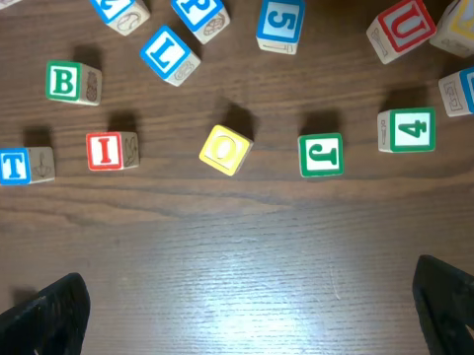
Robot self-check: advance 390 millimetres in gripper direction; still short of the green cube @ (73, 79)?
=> Nope.
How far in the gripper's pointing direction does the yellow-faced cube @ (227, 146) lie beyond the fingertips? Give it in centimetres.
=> 15.5 centimetres.
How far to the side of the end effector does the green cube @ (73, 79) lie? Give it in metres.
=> 0.132 metres left.
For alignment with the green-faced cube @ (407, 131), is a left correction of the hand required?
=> Nope.
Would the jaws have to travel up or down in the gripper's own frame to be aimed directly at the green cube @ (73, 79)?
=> Up.
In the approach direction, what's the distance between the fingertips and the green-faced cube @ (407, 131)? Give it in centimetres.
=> 14.4 centimetres.
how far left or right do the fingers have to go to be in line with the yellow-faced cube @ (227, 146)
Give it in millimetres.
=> 11 millimetres left.
